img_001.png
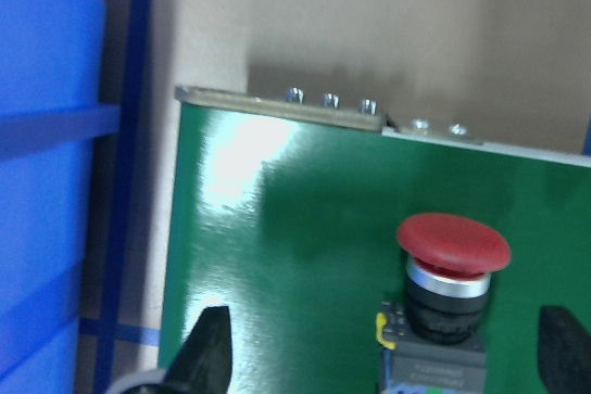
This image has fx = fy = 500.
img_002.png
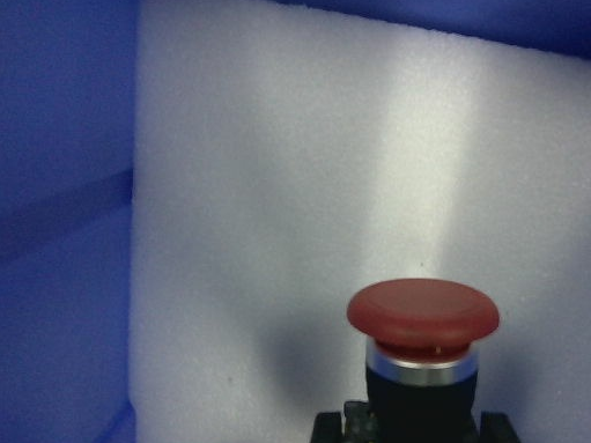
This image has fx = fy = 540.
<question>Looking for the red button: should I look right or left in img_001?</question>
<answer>Right</answer>
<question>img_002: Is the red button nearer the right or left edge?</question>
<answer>Right</answer>
